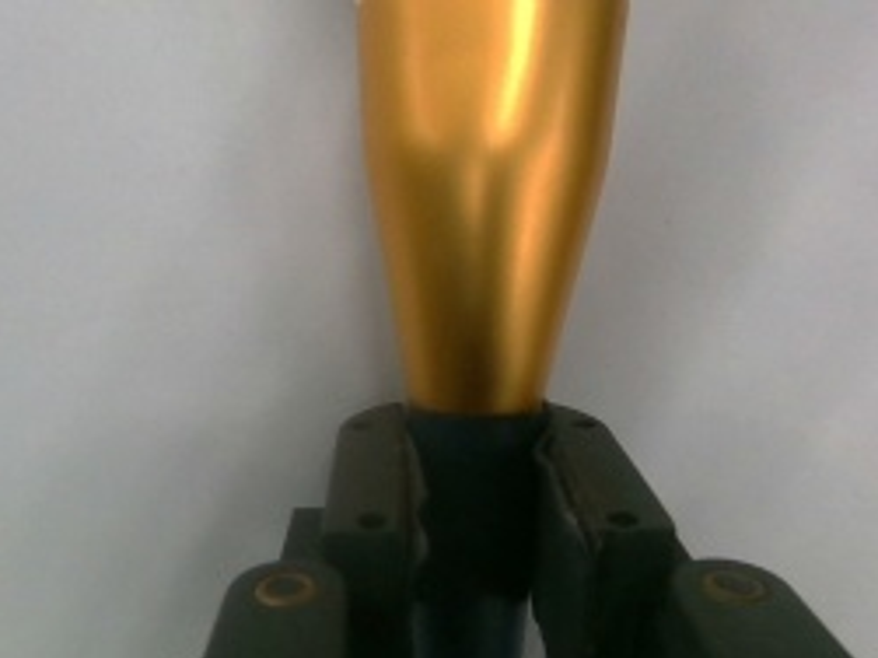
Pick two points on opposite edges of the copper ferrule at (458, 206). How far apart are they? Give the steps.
Physical size ≈ 2.2 cm
Opposite edges: (376, 206), (592, 206)
Apparent size = 592 − 376 = 216 px
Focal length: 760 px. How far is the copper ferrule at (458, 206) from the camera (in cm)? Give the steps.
Distance = focal length × physical size / apparent size = 760 × 2.2 / 216 = 7.7 cm
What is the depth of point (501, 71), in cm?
7.1
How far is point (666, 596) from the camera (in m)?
0.068
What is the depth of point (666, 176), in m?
0.110
